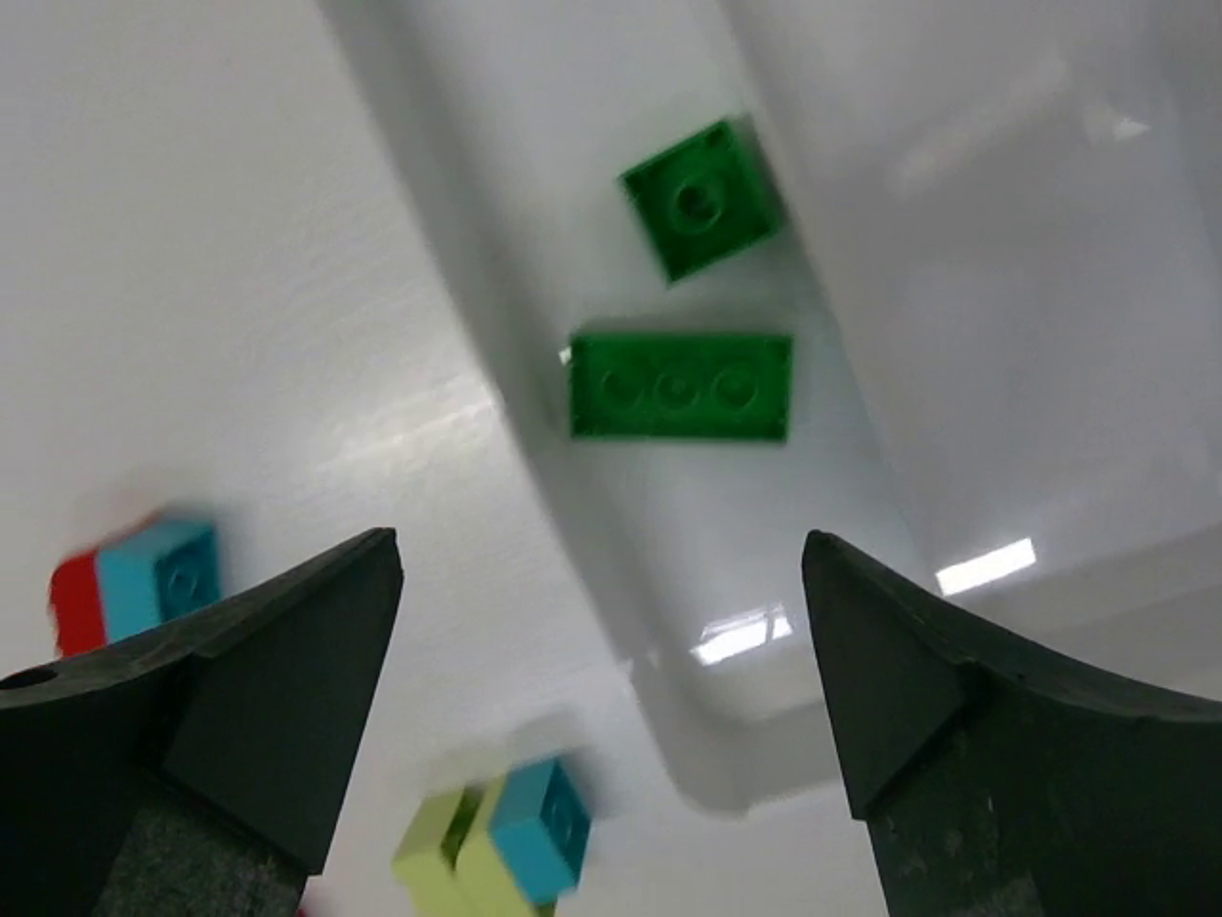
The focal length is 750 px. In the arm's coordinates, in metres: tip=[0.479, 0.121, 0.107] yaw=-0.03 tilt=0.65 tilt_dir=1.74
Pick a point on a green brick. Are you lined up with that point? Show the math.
Green brick: pixel (690, 386)
Spot straight below the gripper: (655, 447)
Offset right in the image ≈ 0.011 m
Offset up in the image ≈ 0.021 m
Image right, in the arm's axes = (cos(yaw), sin(yaw)) = (cos(-0.03), sin(-0.03)) = (1.000, -0.030)
Image up, in the arm's axes = (-sin(yaw), cos(yaw)) = (0.030, 1.000)
Move = offset right · image right + offset up · image up = 0.011 · (1.000, -0.030) + 0.021 · (0.030, 1.000) = (0.012, 0.021) m
New position = tip + move = (0.479, 0.121) + (0.012, 0.021) = (0.491, 0.142) m
Distance to move = √(0.012² + 0.021²) = 0.024 m
Lined up (within 0.02 m)? 0.024 ≥ 0.02, so no
